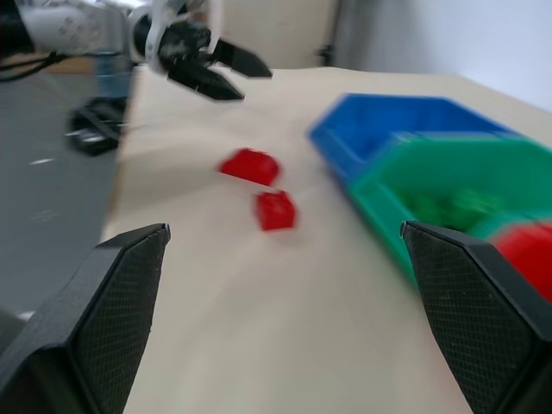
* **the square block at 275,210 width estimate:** 3.6 cm
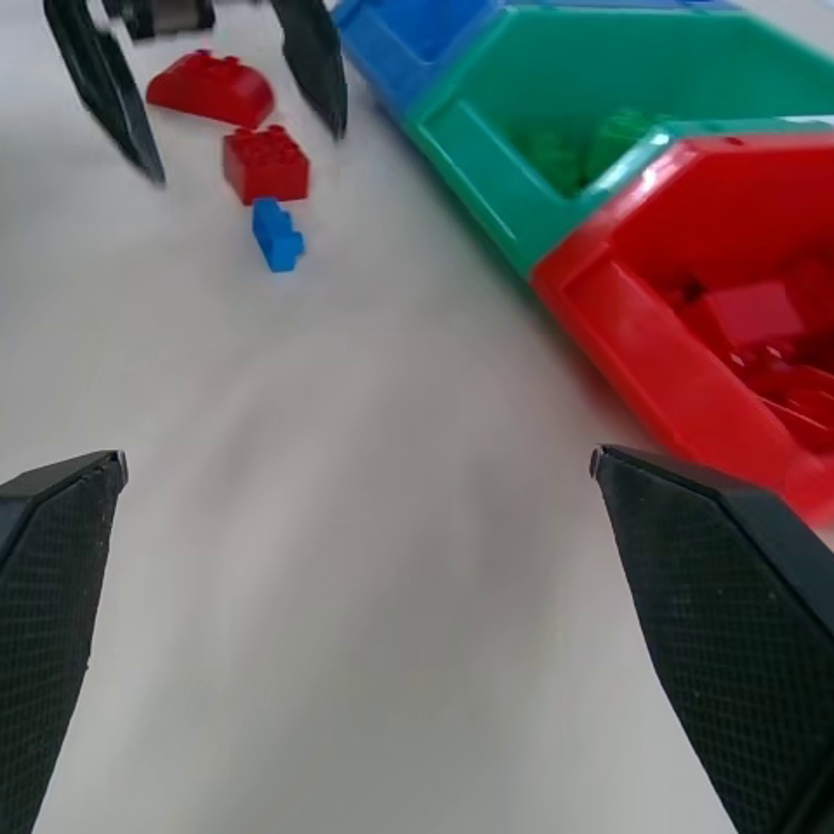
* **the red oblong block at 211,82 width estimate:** 3.0 cm
